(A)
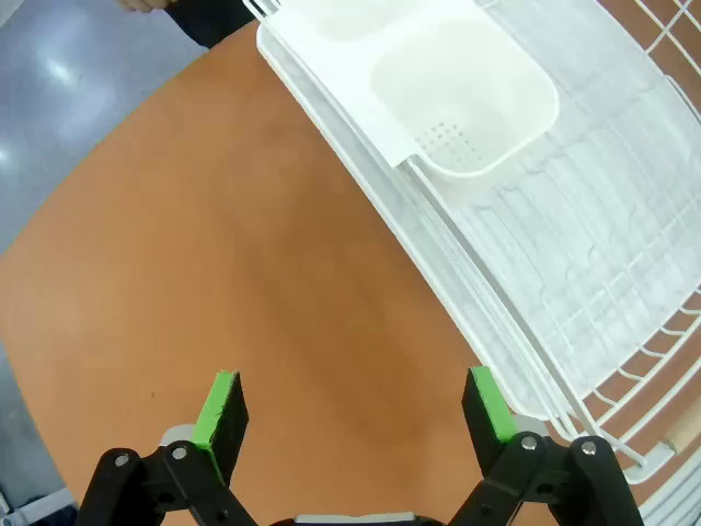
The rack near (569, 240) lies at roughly 0.273m from the camera.
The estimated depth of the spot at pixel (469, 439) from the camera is 0.276m.
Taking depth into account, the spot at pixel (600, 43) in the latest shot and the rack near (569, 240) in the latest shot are 0.214m apart.
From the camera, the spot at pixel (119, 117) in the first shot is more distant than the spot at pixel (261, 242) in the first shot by 1.004m.
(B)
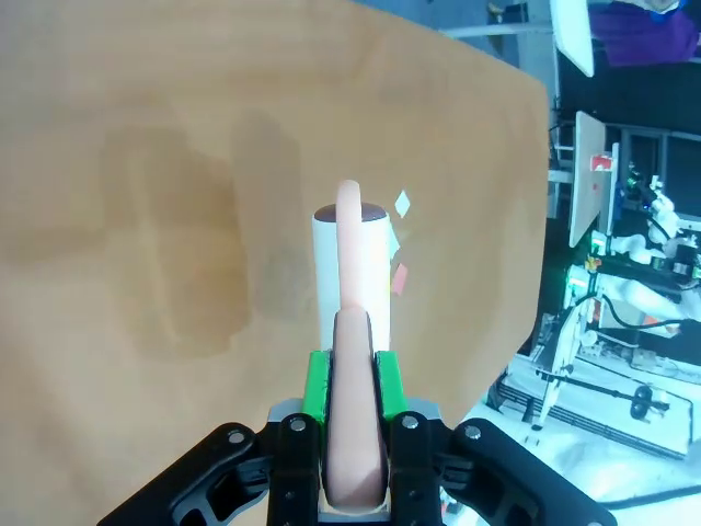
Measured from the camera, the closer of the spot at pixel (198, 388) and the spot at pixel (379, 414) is the spot at pixel (379, 414).
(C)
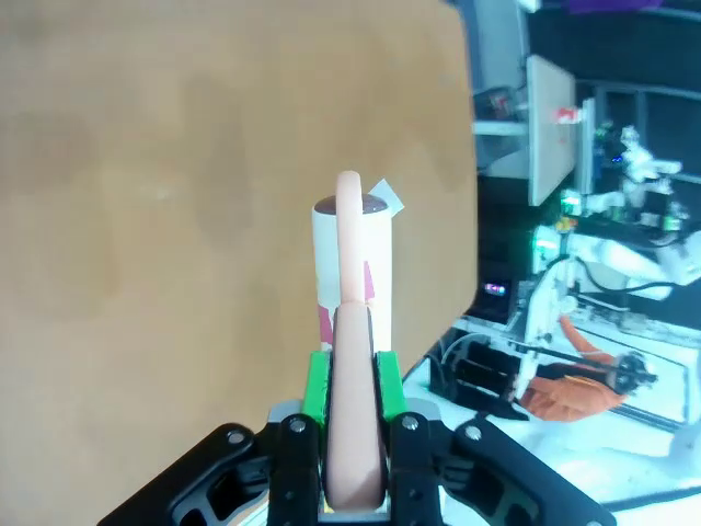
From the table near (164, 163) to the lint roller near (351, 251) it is 0.187m.
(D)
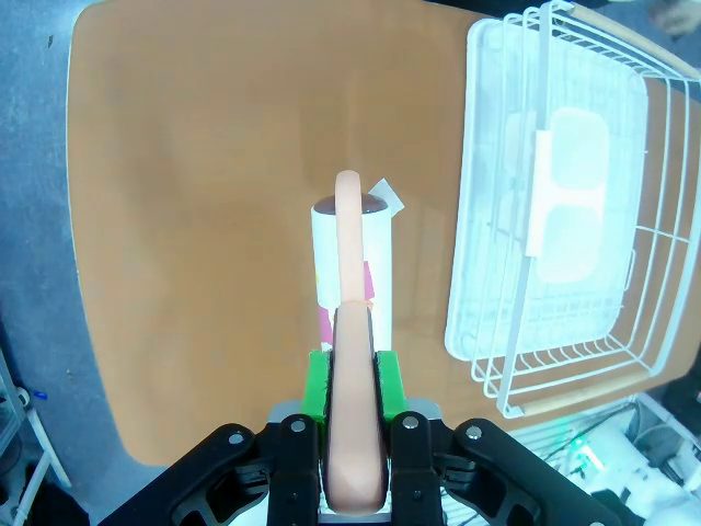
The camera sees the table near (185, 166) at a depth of 0.376m.
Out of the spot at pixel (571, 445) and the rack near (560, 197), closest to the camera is the rack near (560, 197).
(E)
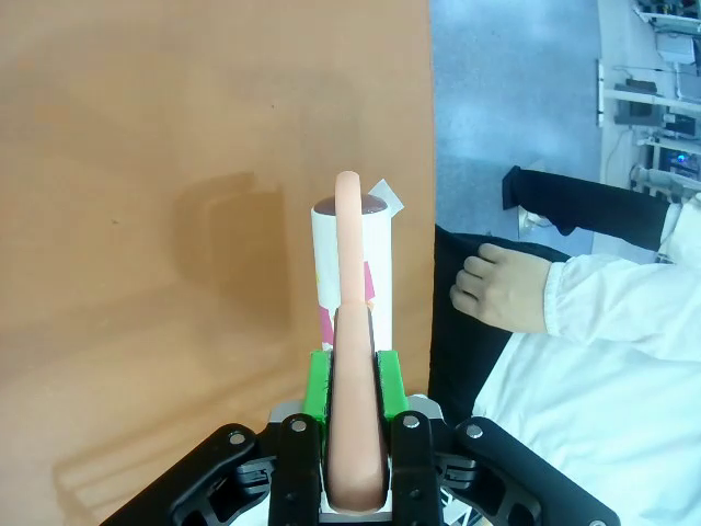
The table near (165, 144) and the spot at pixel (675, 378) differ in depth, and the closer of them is the table near (165, 144).
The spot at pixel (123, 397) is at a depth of 0.227m.
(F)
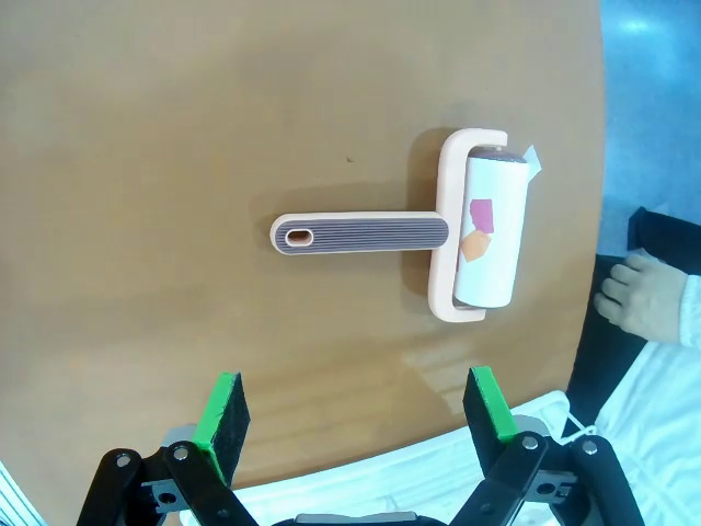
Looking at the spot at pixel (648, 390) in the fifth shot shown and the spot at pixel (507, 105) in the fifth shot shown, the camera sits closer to the spot at pixel (648, 390) in the fifth shot shown.
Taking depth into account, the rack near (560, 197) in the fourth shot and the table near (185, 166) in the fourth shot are 0.450m apart.
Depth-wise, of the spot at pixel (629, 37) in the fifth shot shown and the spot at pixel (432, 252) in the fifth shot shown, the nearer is the spot at pixel (432, 252) in the fifth shot shown.
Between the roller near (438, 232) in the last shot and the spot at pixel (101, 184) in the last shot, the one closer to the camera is the spot at pixel (101, 184) in the last shot.
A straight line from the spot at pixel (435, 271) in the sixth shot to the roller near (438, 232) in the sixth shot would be 0.031m long.
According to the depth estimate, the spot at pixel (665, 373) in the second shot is 3.396m from the camera.
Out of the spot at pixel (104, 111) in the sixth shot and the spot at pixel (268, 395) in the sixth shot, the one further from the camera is the spot at pixel (268, 395) in the sixth shot.
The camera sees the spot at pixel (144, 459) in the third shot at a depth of 0.282m.
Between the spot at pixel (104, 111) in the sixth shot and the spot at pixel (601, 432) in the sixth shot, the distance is 0.633m.
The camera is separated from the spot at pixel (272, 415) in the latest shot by 0.288m.
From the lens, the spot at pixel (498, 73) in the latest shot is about 0.257m away.
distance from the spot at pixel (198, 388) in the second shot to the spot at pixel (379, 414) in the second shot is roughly 0.169m
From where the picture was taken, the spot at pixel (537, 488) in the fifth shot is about 0.077m away.
